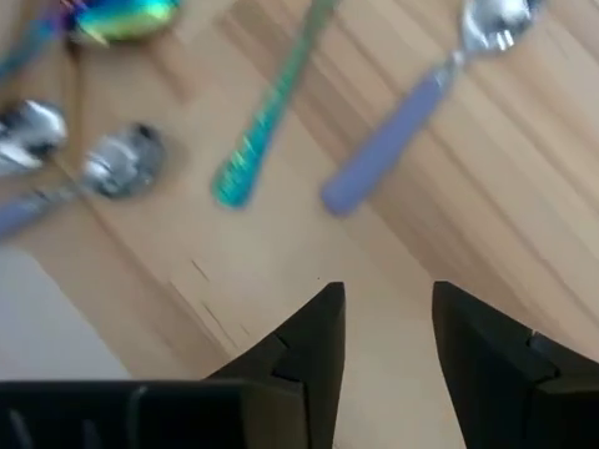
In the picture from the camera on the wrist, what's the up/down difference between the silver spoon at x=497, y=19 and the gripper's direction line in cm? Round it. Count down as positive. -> -8
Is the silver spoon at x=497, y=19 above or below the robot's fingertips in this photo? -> above
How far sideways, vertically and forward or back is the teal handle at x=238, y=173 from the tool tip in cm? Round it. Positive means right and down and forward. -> (-7, -1, +11)
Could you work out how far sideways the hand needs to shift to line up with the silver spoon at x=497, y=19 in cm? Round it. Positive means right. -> +6
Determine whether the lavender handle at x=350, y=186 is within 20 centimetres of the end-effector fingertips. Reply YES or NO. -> YES
